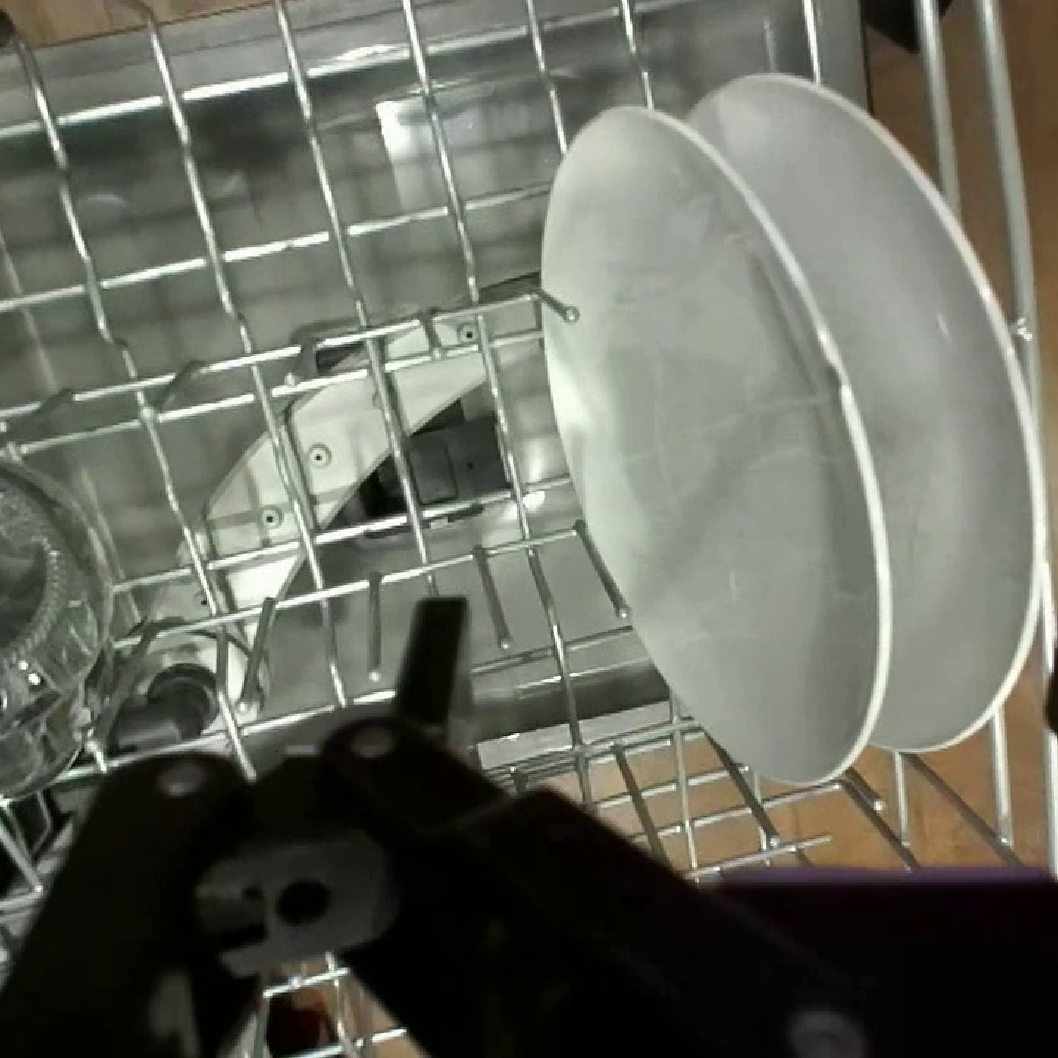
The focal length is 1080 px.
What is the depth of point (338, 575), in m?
0.43
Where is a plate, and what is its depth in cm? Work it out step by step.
Pixel: (713, 443)
Endpoints: (614, 109), (815, 780)
Apparent size = √((815 - 614)² + (780 - 109)²) = 700 px
Actual size ≈ 18.9 cm
Depth = focal length × actual size / apparent size = 1080 × 18.9 / 700 = 29.2 cm
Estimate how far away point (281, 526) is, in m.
0.43
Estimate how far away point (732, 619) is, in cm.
31.2
